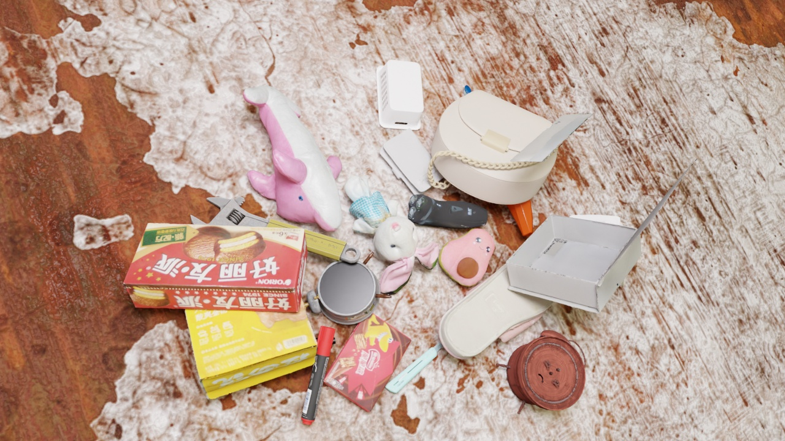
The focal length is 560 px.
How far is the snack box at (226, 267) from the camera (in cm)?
81.1
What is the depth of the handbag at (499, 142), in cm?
100.2
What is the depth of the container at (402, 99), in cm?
103.9
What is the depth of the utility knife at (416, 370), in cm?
92.0
